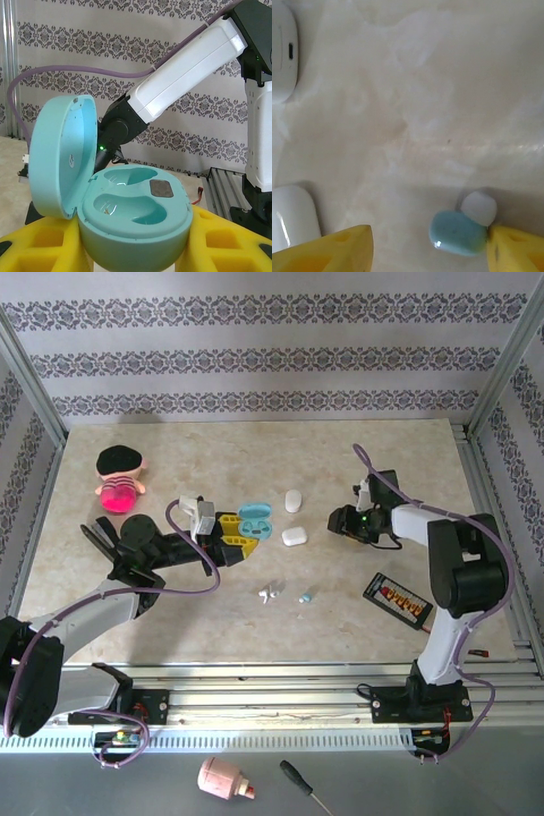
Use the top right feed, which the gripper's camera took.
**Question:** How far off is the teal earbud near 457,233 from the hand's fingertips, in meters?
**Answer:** 0.013 m

